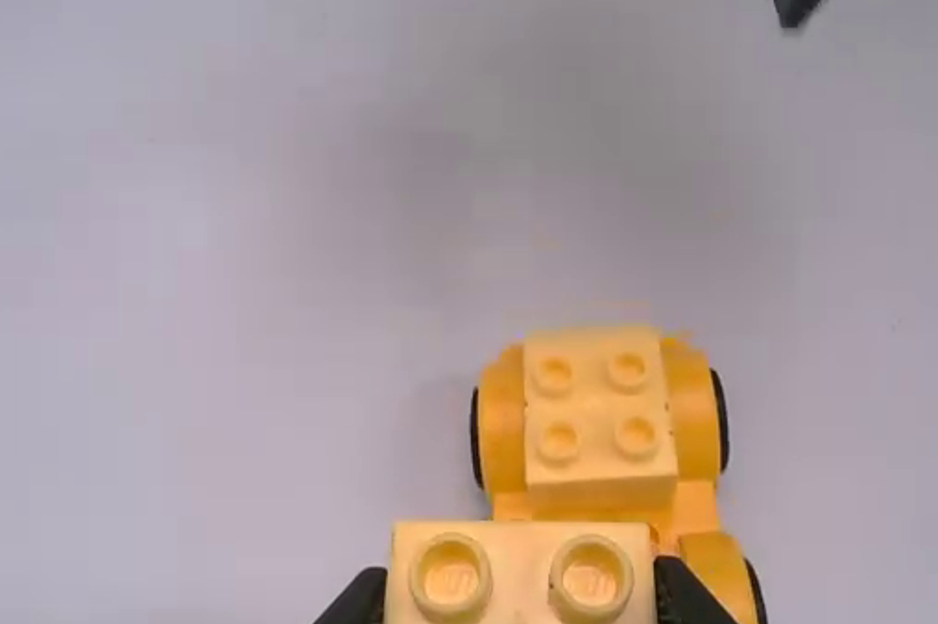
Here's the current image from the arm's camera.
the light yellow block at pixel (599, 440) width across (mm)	31
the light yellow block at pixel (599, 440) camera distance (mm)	154
